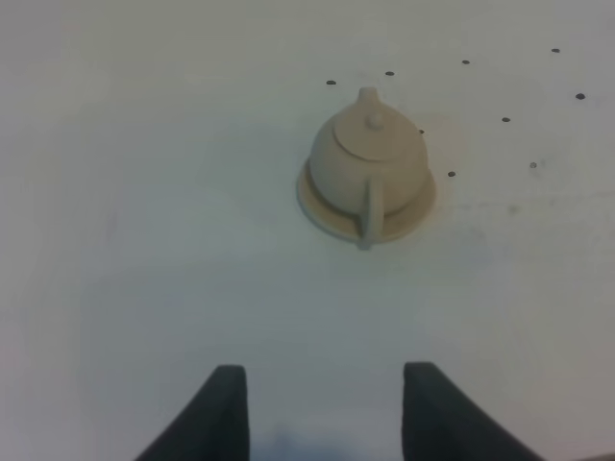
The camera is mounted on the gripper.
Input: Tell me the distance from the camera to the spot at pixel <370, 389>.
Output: 36.6 centimeters
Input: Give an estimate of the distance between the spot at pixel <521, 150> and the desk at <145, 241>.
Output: 30.6 centimeters
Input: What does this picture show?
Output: A beige, rounded object with a wide round base sits on a pale surface marked with small dark spots, with two dark gripper fingers at the bottom edge.
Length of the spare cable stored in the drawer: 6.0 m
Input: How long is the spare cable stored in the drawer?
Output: The spare cable is 6.0 m long.
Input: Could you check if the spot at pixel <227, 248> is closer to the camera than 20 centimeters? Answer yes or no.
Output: No
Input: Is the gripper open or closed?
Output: The gripper is open.
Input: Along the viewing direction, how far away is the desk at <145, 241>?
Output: 43.4 centimeters
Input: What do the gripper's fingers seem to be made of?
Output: Dark plastic or rubber
